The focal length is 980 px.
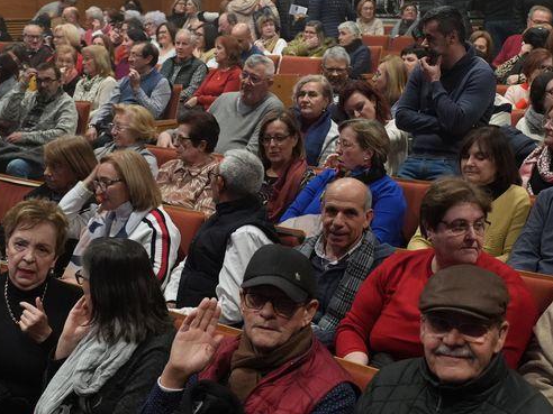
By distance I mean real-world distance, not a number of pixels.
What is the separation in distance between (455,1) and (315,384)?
32.5ft

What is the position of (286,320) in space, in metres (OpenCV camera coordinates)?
(0.02, 0.29, 2.43)

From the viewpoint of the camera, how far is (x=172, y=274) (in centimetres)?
412

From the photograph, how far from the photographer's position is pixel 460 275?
88.6 inches

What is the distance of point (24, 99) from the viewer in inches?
281

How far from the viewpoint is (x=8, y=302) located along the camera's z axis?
319cm

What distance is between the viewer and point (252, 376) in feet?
8.09

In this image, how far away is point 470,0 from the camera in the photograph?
38.8 feet

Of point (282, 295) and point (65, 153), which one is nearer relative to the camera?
point (282, 295)

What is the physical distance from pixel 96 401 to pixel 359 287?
1.06 m

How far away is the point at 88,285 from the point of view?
2.83m

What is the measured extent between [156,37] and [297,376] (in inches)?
311

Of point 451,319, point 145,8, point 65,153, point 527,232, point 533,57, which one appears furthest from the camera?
point 145,8

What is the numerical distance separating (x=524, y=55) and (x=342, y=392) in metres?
5.57

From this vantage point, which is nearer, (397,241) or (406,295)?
(406,295)

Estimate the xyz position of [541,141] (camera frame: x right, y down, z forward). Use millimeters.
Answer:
(1335, -326, 4969)

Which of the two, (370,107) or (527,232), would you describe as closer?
(527,232)

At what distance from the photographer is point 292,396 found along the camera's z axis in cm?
237

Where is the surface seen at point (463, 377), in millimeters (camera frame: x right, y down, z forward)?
(407, 372, 2109)

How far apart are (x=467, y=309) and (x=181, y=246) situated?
2278 millimetres

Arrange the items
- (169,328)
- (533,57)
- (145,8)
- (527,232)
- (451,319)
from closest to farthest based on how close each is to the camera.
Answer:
(451,319) → (169,328) → (527,232) → (533,57) → (145,8)

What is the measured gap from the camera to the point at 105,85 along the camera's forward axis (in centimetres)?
767

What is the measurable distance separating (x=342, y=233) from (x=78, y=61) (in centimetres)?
606
